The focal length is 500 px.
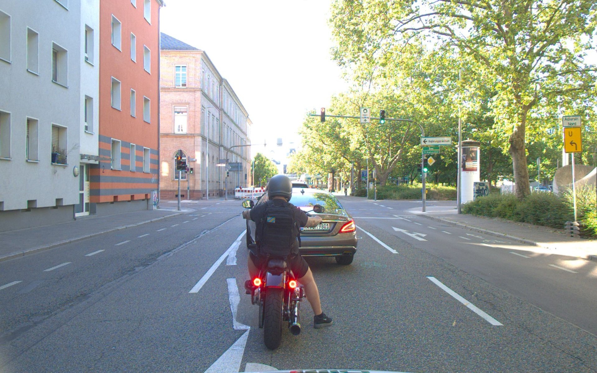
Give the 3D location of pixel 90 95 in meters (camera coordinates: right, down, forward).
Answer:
(-8.86, -3.49, 20.93)

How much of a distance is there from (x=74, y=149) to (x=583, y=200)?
1787cm

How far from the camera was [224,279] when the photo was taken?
8.22 metres

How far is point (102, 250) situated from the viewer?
12.1 meters

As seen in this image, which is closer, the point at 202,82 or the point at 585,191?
the point at 585,191

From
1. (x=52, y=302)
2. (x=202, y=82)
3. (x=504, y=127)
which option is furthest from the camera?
(x=202, y=82)

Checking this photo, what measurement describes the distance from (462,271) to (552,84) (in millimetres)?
17799

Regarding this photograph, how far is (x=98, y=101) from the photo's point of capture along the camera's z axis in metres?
21.7

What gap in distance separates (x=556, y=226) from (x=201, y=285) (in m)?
14.0

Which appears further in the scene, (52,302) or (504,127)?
(504,127)

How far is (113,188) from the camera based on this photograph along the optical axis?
2349 cm

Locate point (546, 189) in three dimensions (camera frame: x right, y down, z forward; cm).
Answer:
(897, 22, 1854)

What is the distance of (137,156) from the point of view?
88.7ft

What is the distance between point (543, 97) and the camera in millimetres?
23454

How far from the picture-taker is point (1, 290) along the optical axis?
764 centimetres

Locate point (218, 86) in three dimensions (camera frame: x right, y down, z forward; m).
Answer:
(-10.01, -10.98, 59.40)

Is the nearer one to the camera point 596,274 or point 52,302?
point 52,302

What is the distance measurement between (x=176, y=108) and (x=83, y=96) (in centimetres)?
2848

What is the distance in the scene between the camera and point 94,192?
71.7ft

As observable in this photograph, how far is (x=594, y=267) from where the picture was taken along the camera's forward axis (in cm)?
1011

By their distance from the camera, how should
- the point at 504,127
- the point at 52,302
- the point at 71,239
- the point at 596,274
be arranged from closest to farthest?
the point at 52,302, the point at 596,274, the point at 71,239, the point at 504,127

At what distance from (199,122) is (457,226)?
32.9m

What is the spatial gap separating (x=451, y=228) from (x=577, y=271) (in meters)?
9.88
